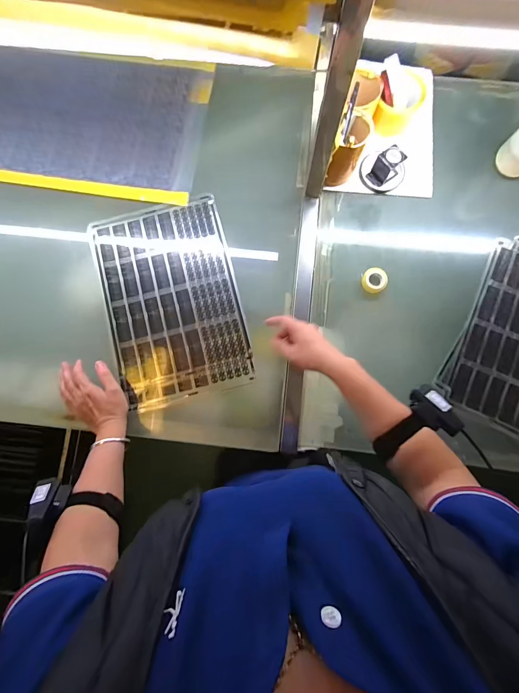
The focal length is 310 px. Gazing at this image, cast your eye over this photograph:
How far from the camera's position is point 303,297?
23.03 inches

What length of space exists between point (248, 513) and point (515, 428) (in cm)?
54.3

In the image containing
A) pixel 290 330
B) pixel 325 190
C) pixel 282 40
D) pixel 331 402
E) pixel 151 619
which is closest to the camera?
pixel 151 619

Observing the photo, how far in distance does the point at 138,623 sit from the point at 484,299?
2.217ft

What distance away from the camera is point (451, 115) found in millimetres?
646

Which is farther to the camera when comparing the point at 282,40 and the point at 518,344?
the point at 518,344

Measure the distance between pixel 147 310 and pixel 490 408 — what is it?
0.641 metres

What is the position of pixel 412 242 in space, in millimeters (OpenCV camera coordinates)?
(295, -200, 604)

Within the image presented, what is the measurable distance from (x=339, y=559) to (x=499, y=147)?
78.3 cm

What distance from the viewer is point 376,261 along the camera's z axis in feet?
1.940

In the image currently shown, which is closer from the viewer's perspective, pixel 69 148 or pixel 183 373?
pixel 183 373

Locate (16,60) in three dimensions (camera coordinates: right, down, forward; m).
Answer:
(-0.504, -0.591, 0.650)

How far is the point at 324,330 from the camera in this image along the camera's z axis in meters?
0.576

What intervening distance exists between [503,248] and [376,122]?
13.30 inches

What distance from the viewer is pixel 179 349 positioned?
0.573m

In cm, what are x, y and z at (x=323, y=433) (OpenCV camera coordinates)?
(11.3, 15.4, 55.4)

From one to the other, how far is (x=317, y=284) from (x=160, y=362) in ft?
1.066

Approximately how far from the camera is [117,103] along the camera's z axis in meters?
0.641

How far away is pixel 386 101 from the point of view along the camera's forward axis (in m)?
0.569

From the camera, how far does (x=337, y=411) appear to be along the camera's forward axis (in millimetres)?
559

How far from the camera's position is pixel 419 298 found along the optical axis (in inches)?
22.55

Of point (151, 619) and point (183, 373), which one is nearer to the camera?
point (151, 619)

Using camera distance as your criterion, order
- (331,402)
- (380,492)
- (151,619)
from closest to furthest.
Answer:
1. (151,619)
2. (380,492)
3. (331,402)
